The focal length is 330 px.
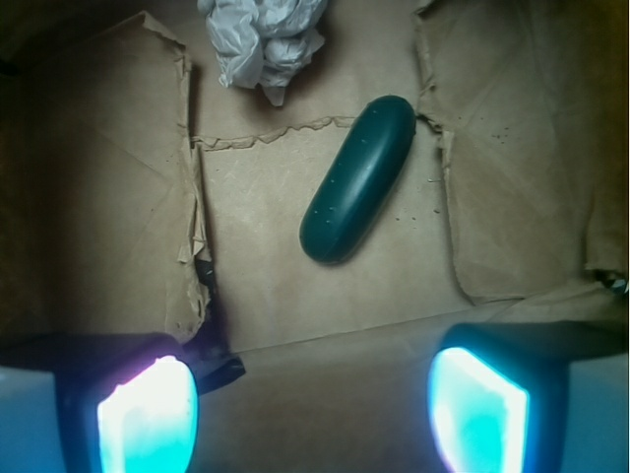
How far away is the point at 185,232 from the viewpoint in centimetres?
13.9

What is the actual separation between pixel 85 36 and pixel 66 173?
64mm

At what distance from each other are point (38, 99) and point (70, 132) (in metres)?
0.026

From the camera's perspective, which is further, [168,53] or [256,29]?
[168,53]

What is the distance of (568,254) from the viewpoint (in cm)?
12.7

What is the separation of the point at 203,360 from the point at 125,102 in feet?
0.394

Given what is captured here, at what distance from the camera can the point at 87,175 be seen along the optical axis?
0.476 feet

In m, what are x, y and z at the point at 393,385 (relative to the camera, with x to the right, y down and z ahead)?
(0.038, 0.059, 0.130)

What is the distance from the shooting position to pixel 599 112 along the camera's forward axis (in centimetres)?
11.7

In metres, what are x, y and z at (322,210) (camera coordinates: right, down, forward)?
(0.009, -0.012, 0.124)

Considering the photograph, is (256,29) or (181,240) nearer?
(256,29)

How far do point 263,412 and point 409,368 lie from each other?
62mm

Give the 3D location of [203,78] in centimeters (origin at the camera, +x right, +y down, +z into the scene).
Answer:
(-4.3, -7.3, 14.2)

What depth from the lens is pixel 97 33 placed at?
13.9 cm

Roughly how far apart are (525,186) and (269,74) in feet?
0.376

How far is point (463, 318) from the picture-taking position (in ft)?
0.437

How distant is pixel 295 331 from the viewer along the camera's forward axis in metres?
0.140

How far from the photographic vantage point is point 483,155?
132 mm

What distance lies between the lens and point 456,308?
0.135 meters

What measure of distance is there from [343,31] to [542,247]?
0.413ft
